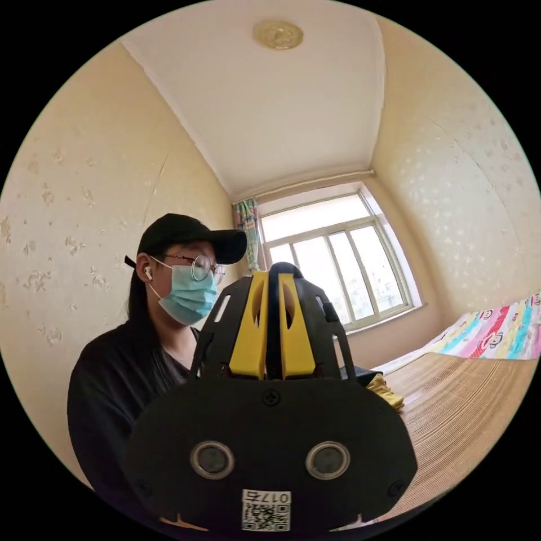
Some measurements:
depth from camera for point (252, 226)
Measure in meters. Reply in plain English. In camera coordinates, point (252, 226) has a depth of 2.00 metres.
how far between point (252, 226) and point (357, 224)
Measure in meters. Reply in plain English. The direct distance between point (252, 226) and point (357, 224) works out to 1.48 metres.
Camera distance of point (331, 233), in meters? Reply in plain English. In this image, the depth of point (331, 233) is roughly 2.09 metres.
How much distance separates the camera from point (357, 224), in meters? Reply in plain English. Relative to the camera, point (357, 224) sits at a depth of 2.01 metres.
